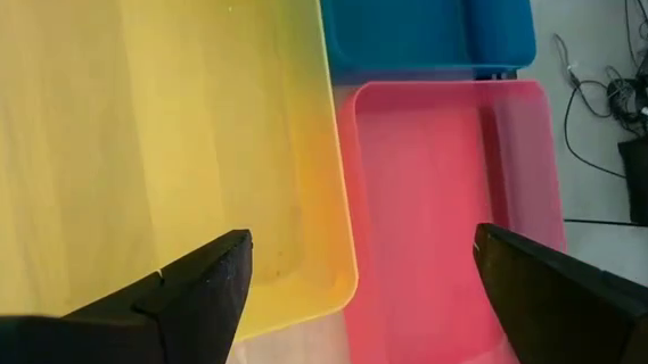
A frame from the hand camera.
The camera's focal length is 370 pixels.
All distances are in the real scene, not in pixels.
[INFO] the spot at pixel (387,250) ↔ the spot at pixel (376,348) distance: 3.0 inches
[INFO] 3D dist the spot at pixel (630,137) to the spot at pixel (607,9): 26.4 inches
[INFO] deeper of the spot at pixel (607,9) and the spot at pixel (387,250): the spot at pixel (607,9)
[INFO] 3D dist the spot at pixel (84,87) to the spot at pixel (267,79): 4.5 inches
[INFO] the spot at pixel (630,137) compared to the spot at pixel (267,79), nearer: the spot at pixel (267,79)
